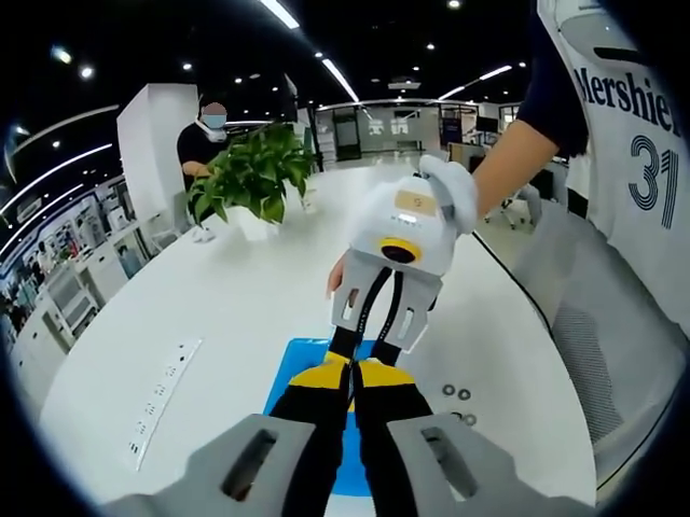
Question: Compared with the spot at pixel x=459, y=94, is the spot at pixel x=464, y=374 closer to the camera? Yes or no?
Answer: yes

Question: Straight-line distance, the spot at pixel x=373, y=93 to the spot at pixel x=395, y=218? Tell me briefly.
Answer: It's about 647 cm.

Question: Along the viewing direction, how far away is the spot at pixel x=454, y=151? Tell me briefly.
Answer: The spot at pixel x=454, y=151 sits about 426 cm away.

